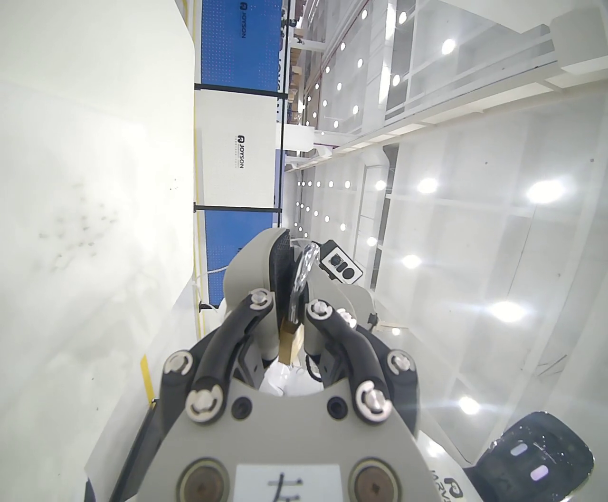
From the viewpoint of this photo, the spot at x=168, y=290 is 1.5 feet away.
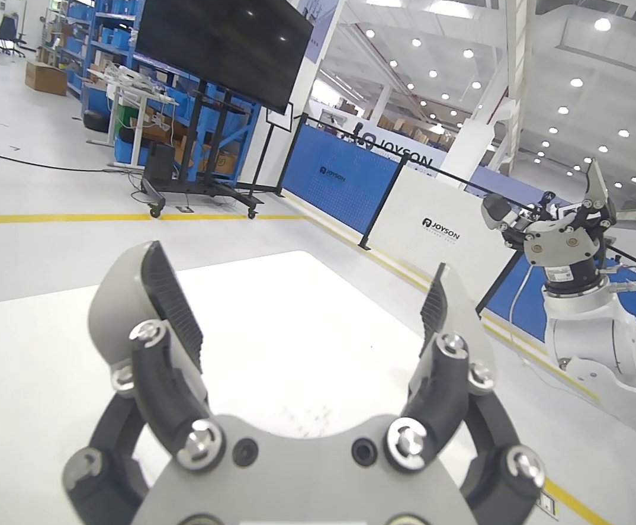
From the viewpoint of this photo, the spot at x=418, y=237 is 9.9 feet away.
